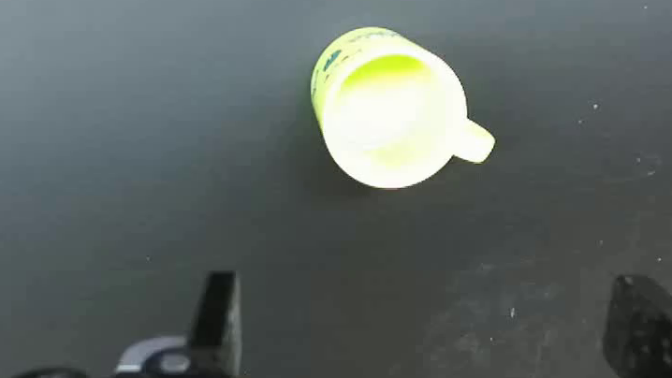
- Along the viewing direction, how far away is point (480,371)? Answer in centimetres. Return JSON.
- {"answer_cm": 60.5}
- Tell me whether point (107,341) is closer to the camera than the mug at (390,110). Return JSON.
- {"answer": false}
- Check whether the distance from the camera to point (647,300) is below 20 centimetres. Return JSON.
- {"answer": true}
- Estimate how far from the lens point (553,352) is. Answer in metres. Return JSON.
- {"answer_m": 0.606}
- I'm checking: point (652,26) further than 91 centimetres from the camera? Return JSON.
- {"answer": false}
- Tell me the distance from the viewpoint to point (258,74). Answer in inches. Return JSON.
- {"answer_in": 19.2}
